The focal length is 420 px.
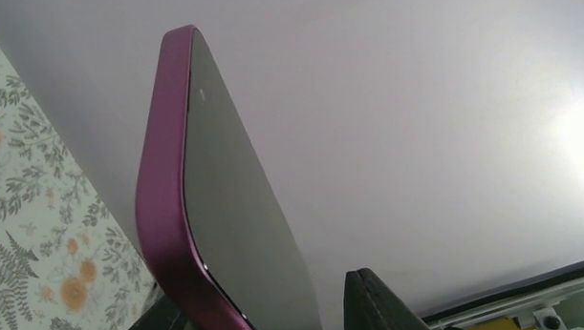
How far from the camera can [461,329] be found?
77.7 cm

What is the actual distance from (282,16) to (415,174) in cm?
32.6

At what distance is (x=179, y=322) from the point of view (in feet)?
0.222

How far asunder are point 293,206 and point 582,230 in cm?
49.7

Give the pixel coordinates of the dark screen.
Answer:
(245, 227)

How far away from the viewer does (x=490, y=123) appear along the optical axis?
2.105 ft

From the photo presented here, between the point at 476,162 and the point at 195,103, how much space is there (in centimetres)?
66.4

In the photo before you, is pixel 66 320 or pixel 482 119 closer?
pixel 66 320

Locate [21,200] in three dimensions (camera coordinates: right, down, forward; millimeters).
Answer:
(-306, 41, 454)

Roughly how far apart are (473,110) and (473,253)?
0.269 m

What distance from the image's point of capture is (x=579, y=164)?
0.676 m

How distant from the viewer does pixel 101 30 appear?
1.809ft

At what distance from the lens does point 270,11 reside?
21.89 inches

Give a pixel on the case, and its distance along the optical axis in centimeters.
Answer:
(171, 217), 6.1 centimeters

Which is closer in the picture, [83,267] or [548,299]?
[83,267]

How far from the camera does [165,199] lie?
0.062 metres

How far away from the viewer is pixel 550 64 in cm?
60.4

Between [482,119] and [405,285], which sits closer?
[482,119]

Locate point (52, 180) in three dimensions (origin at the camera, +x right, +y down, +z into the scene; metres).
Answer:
(-0.305, 0.020, 0.511)
